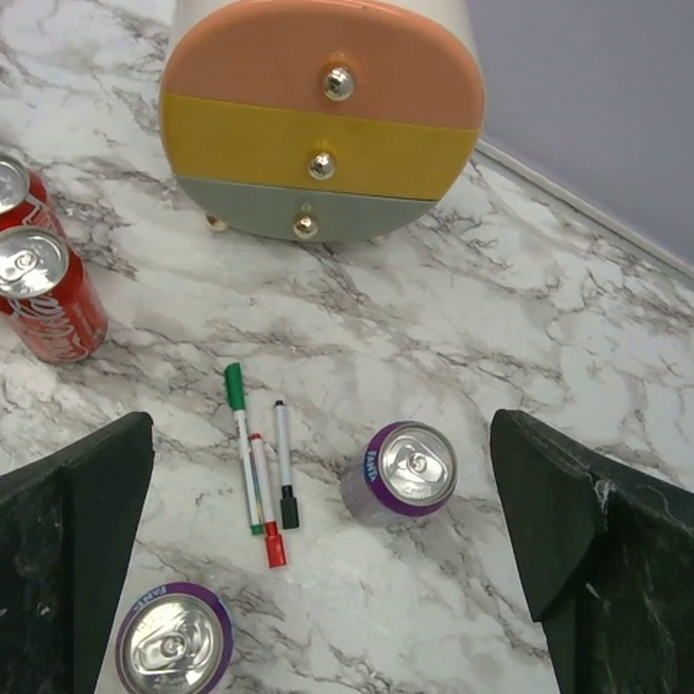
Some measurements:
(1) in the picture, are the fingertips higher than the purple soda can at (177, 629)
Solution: yes
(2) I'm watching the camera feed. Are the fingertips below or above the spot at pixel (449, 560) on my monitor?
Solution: above
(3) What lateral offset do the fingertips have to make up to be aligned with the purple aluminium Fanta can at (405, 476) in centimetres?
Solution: right: 4.5 cm
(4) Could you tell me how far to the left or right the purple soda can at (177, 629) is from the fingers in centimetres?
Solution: left: 8.8 cm
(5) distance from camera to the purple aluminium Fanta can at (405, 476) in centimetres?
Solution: 36.9 cm
